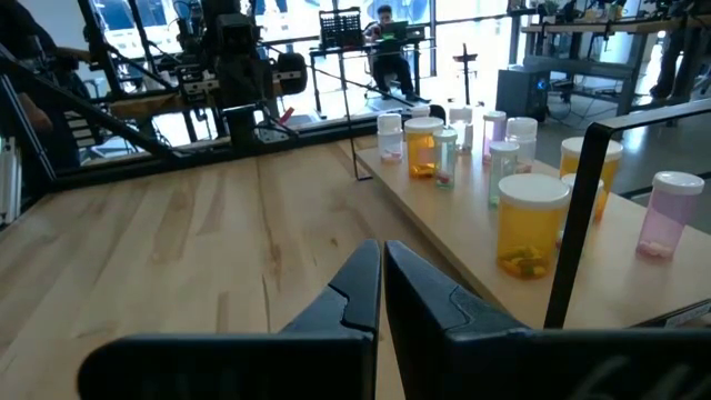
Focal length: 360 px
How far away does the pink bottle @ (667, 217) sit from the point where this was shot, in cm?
Estimated at 26.1cm.
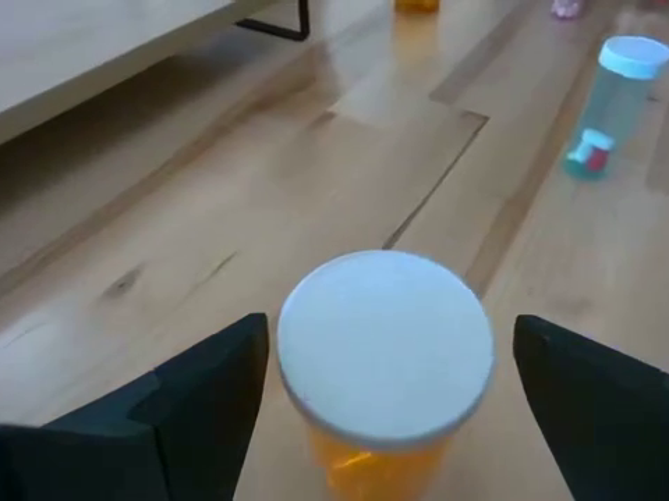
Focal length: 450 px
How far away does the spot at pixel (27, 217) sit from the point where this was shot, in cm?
Estimated at 21.5cm.
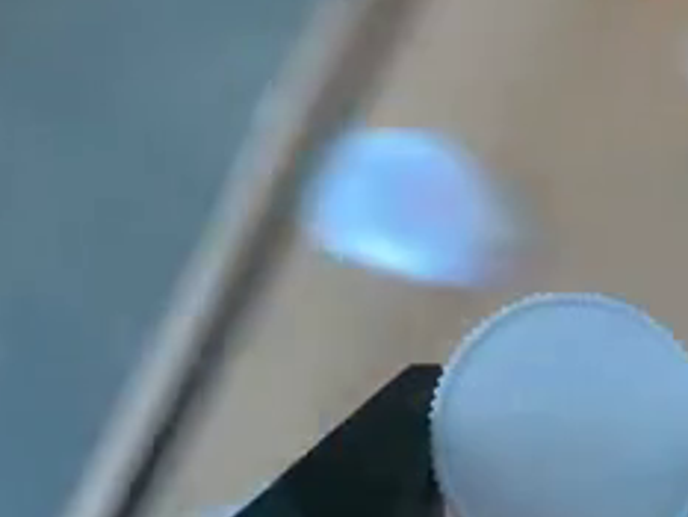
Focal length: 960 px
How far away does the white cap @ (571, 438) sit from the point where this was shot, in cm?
Estimated at 8.5cm.
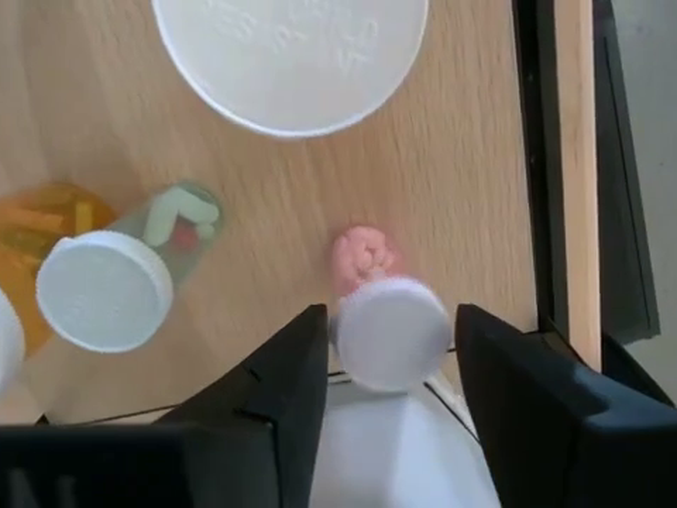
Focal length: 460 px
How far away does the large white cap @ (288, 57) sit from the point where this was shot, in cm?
Estimated at 8.2cm.
